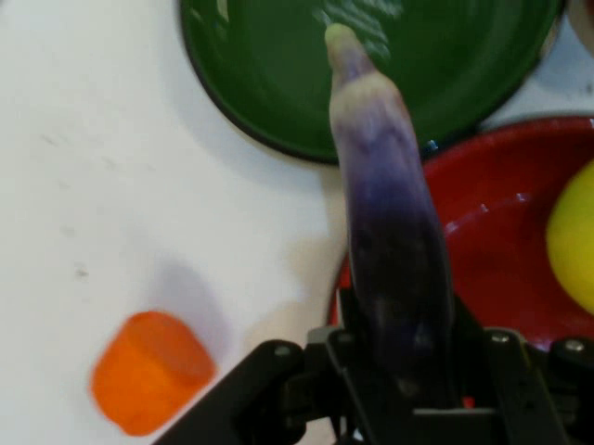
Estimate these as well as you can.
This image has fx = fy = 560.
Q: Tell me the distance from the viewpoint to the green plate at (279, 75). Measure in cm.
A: Around 34.7 cm.
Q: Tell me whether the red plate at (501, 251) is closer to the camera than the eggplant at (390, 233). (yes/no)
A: no
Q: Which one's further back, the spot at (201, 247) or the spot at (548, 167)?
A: The spot at (201, 247) sits farther back.
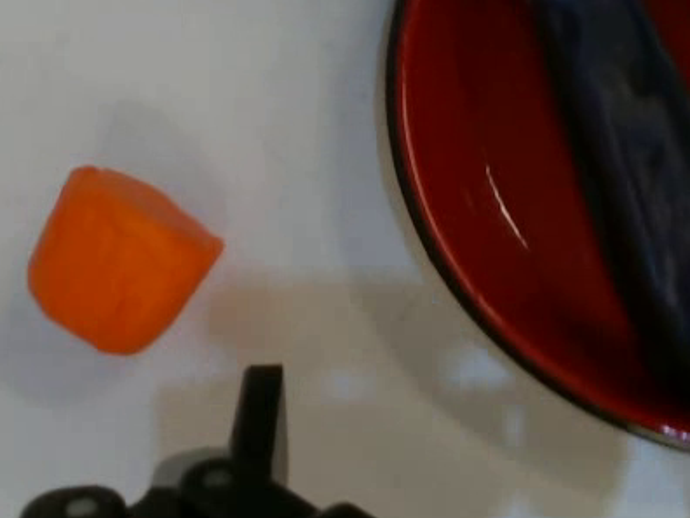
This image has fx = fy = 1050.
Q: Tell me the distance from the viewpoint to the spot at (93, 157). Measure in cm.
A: Around 41.2 cm.
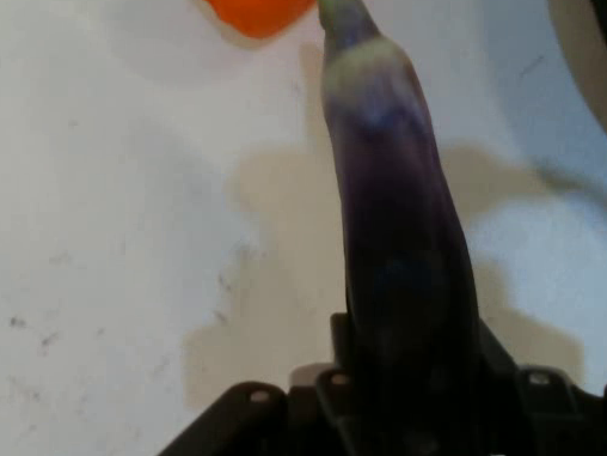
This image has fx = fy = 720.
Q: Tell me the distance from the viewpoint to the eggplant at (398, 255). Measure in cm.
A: Around 15.7 cm.
